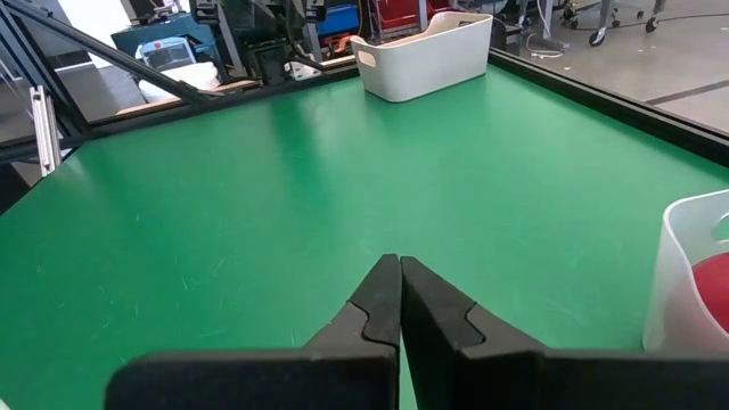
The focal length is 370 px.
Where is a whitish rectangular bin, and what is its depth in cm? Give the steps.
Location: (408, 67)
Opposite edges: (360, 74), (489, 38)
Apparent size = √((489 − 360)² + (74 − 38)²) = 134 px
Physical size ≈ 20.0 cm
Depth = focal length × physical size / apparent size = 370 × 20.0 / 134 = 55.2 cm
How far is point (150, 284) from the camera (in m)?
0.303
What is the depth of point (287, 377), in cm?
3.5
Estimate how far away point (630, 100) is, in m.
0.392
